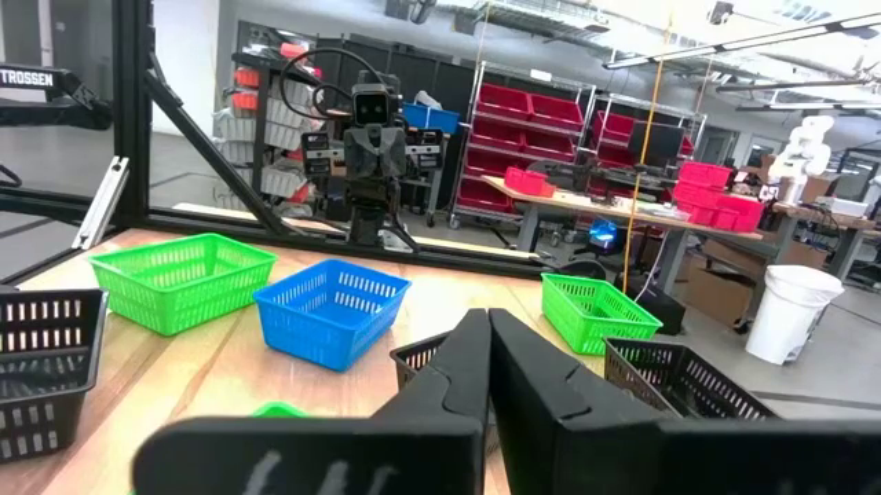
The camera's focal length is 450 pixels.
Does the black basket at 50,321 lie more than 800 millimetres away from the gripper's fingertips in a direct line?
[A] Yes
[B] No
[B] No
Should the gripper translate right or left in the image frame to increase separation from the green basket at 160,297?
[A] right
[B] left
[A] right
